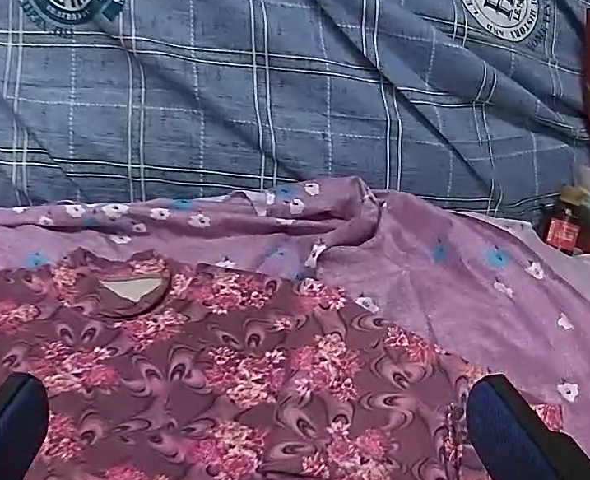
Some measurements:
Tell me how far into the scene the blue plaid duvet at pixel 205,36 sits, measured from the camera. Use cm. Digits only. 54.2
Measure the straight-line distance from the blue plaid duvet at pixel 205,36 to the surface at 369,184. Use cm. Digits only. 26.1
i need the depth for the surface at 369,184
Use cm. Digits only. 60.1
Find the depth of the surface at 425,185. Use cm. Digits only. 61.5
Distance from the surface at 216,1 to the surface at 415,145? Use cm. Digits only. 29.5
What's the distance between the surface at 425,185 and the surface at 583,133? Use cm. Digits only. 27.0
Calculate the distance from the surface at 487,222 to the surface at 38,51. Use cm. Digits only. 57.6
